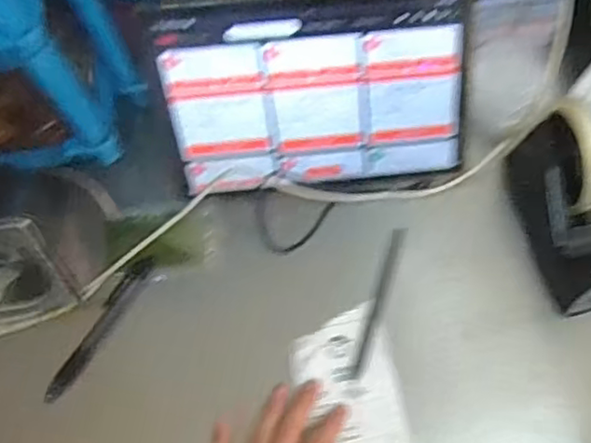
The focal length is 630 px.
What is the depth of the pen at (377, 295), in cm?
54.3
